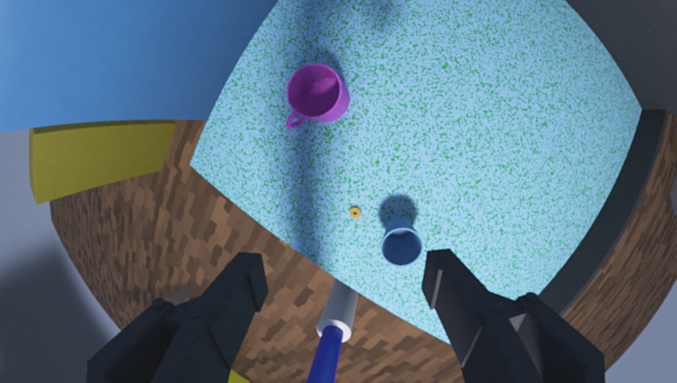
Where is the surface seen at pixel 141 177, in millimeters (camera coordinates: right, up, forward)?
(-1517, 108, 1441)

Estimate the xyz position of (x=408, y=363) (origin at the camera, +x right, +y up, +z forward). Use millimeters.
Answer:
(497, -1224, 1376)

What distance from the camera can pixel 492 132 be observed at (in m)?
0.405

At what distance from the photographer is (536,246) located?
1.415ft

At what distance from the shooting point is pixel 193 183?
134.1 centimetres

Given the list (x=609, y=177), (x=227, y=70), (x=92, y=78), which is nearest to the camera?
(x=92, y=78)

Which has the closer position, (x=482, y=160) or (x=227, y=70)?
(x=482, y=160)

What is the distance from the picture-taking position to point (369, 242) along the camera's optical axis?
50.1cm

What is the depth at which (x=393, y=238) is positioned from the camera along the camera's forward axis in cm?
48.5

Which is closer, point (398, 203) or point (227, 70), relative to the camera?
point (398, 203)

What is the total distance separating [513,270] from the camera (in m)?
0.454

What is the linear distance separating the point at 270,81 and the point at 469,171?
0.445 metres

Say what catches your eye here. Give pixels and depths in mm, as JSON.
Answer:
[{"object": "gear", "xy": [357, 214], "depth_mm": 482}, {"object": "mug", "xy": [316, 95], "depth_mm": 448}, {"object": "cup", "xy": [401, 242], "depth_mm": 470}]

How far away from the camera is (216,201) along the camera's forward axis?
1334 mm

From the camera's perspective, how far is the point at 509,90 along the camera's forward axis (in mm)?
377

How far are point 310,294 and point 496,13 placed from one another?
1514mm

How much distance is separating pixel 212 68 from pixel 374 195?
740 millimetres

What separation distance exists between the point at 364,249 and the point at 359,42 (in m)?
0.426
